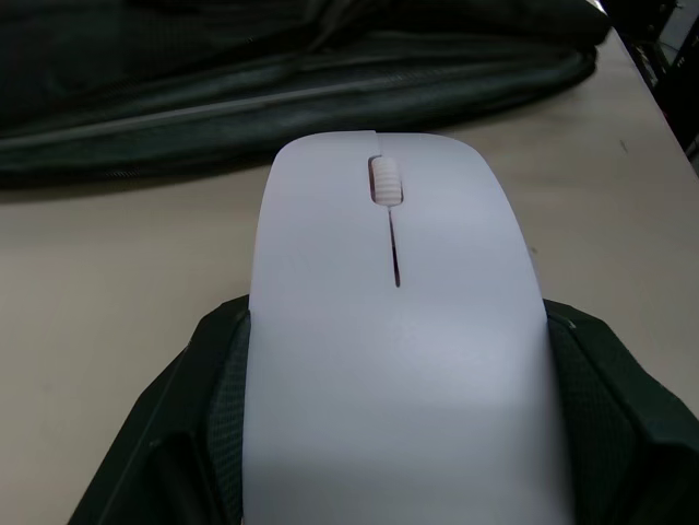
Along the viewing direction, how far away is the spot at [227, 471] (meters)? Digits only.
0.064

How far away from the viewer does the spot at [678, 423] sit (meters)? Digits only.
0.058

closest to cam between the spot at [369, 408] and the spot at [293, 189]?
spot at [369, 408]

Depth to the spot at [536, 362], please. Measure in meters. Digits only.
0.078

